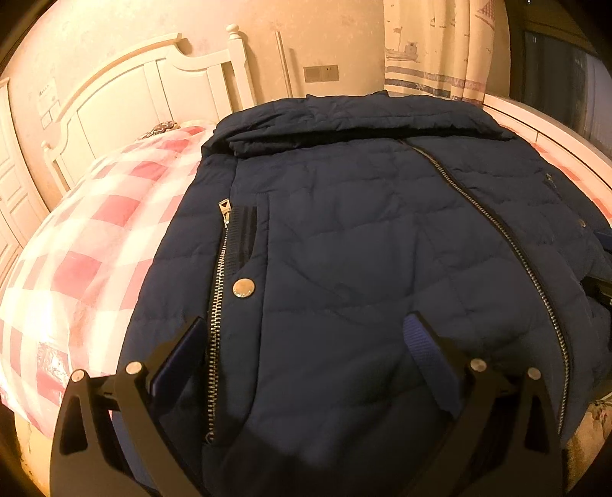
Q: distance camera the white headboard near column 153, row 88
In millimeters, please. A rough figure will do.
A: Approximately 799 mm
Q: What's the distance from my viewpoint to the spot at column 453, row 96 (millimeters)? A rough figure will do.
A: Approximately 487 mm
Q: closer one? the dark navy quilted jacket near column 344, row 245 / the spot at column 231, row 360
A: The spot at column 231, row 360
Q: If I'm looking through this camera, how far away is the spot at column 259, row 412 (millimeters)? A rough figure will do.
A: Approximately 80 mm
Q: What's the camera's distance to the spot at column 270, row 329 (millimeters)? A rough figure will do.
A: Approximately 107 mm
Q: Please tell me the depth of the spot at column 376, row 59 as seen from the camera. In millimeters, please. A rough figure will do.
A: Approximately 892 mm
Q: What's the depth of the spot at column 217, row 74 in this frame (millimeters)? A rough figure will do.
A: Approximately 839 mm
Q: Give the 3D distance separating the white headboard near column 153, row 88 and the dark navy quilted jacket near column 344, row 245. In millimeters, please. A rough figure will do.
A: Approximately 1330 mm
